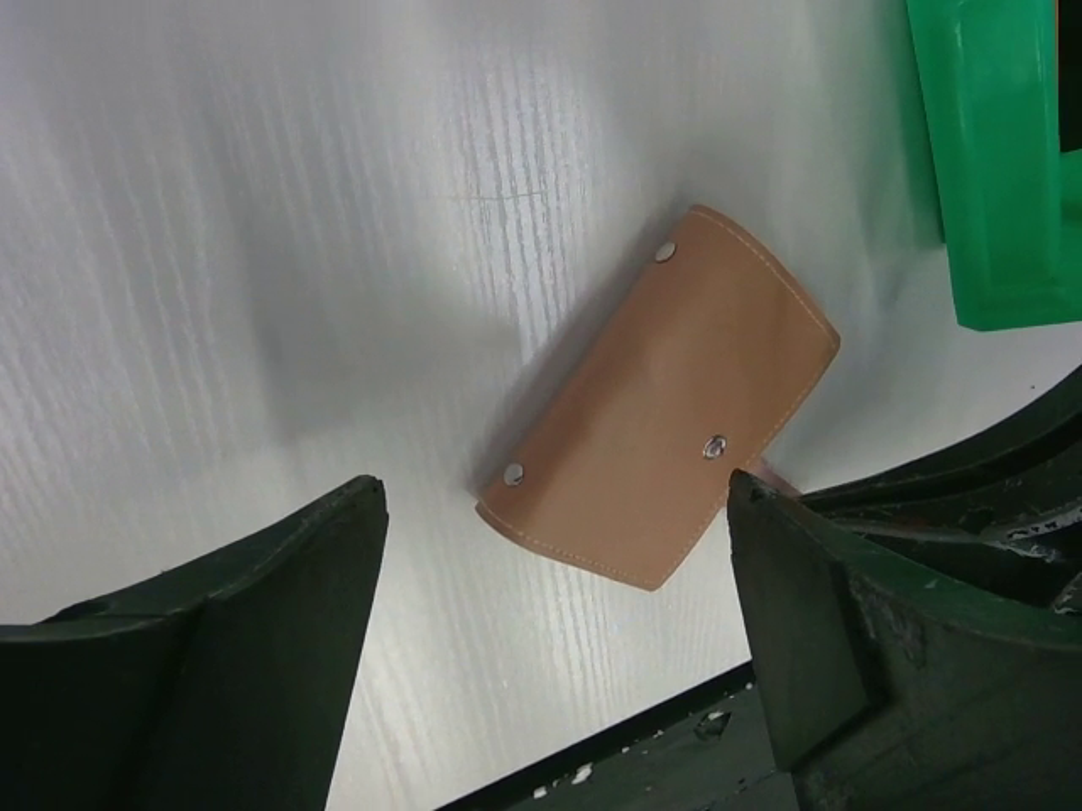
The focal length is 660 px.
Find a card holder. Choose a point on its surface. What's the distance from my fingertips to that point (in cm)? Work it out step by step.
Where the fingertips would meet: pixel (553, 491), depth: about 14.9 cm
Card holder: pixel (715, 347), depth: about 18.5 cm
Forward = object depth - fingertip depth = 18.5 - 14.9 = 3.6 cm
Right of the fingertips: about 4.6 cm
Down from the fingertips: about -3.6 cm
Total distance = sqrt(forward^2 + right^2 + down^2) = sqrt(3.6^2 + 4.6^2 + (-3.6)^2) = 6.9 cm
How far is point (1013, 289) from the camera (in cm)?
20.4
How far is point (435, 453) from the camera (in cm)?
18.2
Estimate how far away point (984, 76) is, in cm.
17.1
